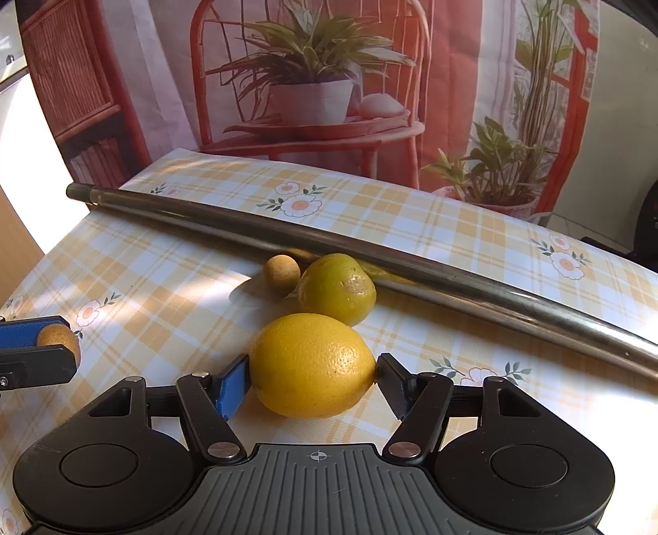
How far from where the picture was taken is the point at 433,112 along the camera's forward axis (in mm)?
500

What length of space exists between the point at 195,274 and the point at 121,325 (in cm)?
7.8

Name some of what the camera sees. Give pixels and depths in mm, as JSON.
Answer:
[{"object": "large yellow lemon", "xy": [311, 364], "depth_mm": 129}, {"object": "long metal pole", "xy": [411, 264], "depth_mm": 192}, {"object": "greenish-yellow citrus", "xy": [336, 288], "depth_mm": 171}, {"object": "bench", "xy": [165, 288], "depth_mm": 237}]

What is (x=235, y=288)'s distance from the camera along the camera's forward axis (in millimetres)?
230

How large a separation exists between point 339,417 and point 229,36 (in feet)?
1.739

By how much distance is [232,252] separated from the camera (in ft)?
0.840

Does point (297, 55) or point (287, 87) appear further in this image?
point (287, 87)

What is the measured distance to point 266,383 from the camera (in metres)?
0.129

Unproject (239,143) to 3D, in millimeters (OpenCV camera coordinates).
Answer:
(-141, -264, 512)

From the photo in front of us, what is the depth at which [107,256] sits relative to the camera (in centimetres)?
27.8

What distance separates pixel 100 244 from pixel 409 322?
338 millimetres

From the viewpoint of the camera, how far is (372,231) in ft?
0.857

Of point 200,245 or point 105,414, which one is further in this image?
point 200,245

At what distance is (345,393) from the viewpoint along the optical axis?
129mm

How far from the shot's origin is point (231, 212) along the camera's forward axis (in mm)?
249

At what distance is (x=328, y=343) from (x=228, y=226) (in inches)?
6.28

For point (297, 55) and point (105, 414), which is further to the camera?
point (297, 55)

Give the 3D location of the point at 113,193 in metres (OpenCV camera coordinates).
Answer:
(-0.262, -0.121, 0.323)
